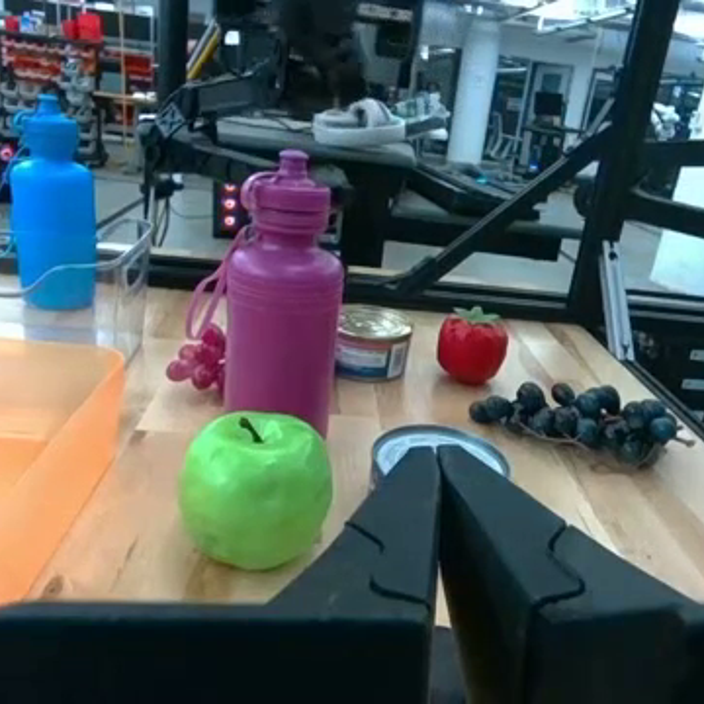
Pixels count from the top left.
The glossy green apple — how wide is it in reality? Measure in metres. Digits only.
0.075

